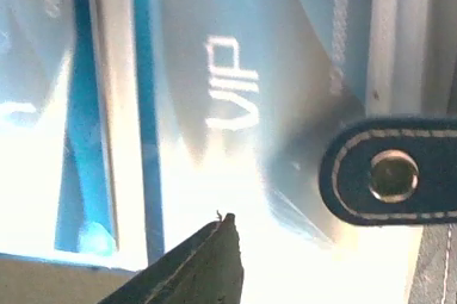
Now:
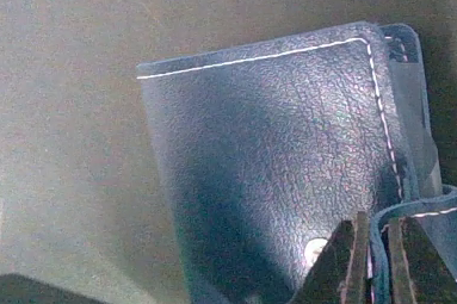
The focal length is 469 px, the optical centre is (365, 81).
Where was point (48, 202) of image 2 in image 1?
out of view
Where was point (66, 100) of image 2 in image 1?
out of view
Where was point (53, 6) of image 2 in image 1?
out of view
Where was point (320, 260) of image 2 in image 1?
on the gripper
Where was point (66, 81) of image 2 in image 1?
out of view
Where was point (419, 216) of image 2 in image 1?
on the gripper
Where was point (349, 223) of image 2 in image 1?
on the gripper
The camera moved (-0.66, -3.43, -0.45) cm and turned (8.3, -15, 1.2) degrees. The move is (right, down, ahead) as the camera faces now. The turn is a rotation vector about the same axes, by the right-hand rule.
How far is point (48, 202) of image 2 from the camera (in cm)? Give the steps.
Match in image 1: out of view, so can't triangulate
Depth by eye ≈ 18.5 cm
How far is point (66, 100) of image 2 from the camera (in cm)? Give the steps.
Match in image 1: out of view, so can't triangulate
Depth by eye ≈ 17.2 cm
